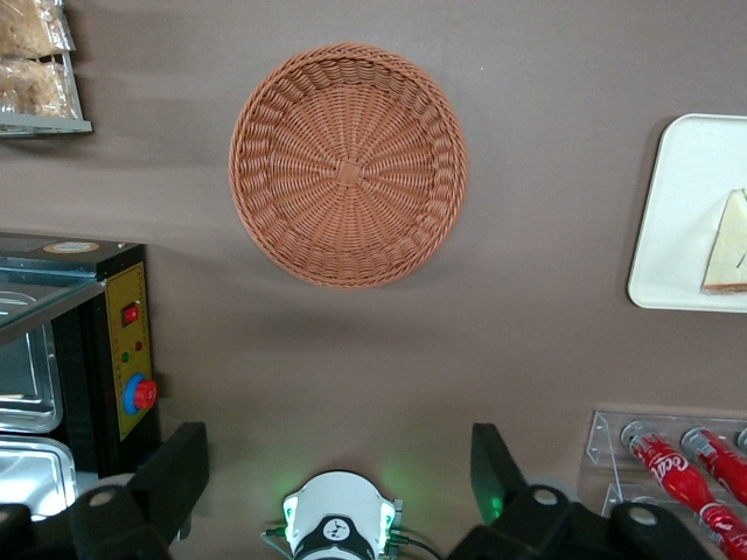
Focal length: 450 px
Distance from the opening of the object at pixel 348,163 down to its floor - 4 centimetres
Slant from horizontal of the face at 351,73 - 56°
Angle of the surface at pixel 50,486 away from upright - 89°
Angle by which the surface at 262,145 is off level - 48°
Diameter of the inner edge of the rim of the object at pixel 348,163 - 27 centimetres
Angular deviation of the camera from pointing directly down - 17°
